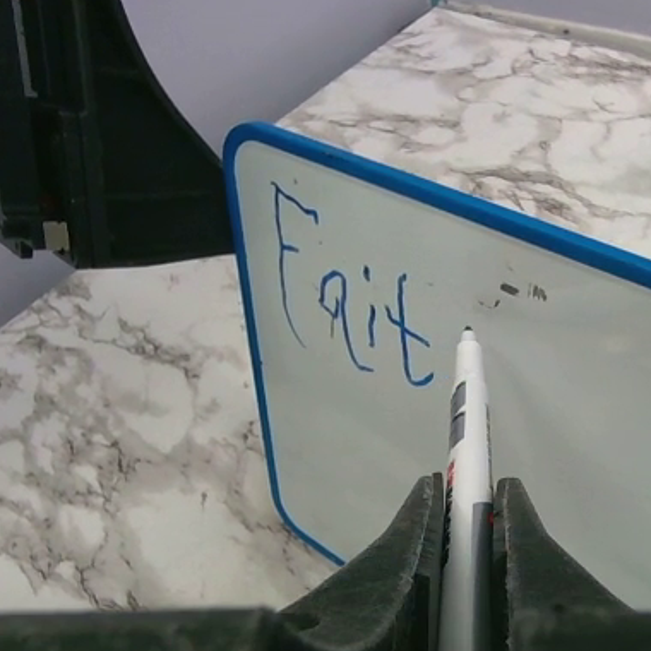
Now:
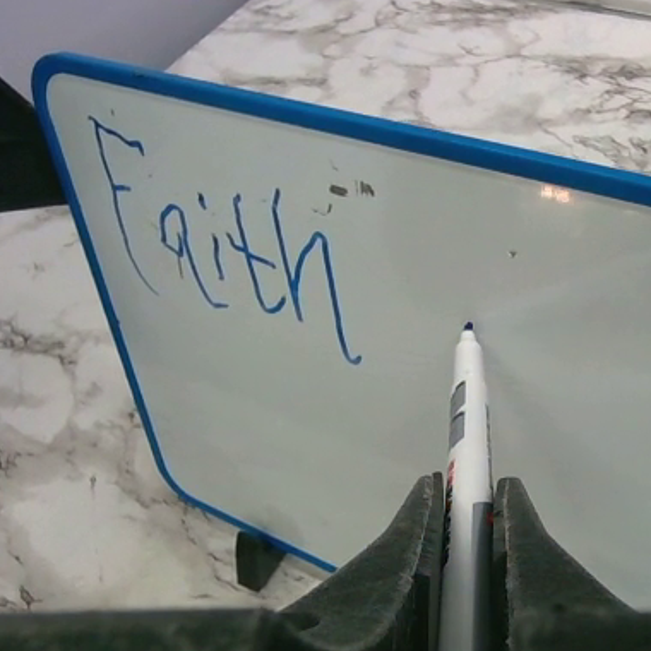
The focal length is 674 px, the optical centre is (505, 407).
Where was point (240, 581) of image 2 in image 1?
hidden
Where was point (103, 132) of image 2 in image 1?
[282, 197]
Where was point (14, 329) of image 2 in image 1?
[146, 337]
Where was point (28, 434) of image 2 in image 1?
[149, 441]
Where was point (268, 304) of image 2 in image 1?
[415, 375]
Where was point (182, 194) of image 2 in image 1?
[348, 262]
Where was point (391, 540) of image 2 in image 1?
on the gripper
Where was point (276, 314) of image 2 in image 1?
[422, 386]
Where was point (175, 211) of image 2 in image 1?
[338, 277]
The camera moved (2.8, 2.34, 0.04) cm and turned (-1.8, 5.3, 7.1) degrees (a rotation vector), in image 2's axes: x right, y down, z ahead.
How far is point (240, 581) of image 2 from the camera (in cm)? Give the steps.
Same point in image 1: hidden, so can't triangulate
Depth by eye ~ 32.9 cm
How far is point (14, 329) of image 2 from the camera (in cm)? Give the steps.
Same point in image 1: (146, 337)
Lens distortion: too large to triangulate
Depth by eye ~ 45.5 cm
